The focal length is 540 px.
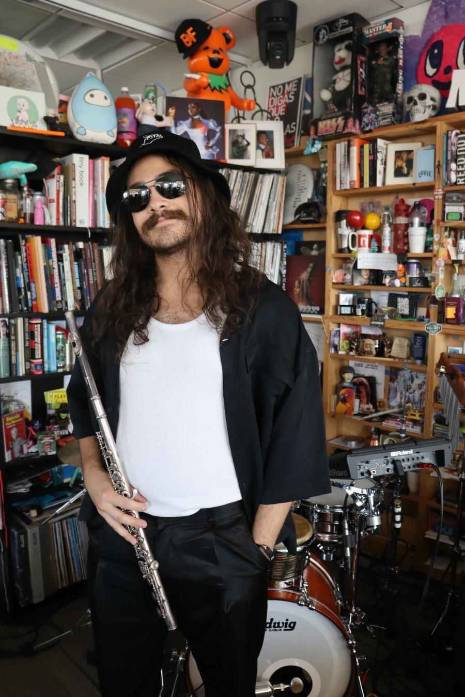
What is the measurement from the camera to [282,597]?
183cm

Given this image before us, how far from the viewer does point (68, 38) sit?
132 inches

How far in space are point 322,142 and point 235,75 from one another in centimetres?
101

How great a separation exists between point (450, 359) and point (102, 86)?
2.16 meters

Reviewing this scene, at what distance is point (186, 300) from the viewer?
1.46m

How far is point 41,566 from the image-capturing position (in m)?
2.64

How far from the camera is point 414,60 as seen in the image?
2.78 m

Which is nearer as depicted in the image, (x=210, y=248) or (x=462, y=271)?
(x=210, y=248)

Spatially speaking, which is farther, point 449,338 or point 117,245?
point 449,338

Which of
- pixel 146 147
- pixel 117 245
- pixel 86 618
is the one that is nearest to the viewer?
pixel 146 147

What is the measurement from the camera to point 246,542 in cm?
132

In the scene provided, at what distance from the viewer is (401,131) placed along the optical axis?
2746 mm

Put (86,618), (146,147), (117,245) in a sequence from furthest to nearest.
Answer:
(86,618)
(117,245)
(146,147)

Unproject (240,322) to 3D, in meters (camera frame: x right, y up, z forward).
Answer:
(0.02, 0.06, 1.34)

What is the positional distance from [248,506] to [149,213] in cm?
78

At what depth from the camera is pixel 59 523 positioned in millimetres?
2713

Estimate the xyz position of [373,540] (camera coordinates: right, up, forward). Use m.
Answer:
(0.80, -1.09, 3.10)

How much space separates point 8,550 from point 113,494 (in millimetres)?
1596

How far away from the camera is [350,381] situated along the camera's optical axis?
3193 millimetres

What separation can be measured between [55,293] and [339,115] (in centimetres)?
177

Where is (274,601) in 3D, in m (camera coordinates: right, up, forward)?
(0.14, -0.85, 1.83)

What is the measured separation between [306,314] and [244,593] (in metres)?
2.23

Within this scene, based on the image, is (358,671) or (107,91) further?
(107,91)
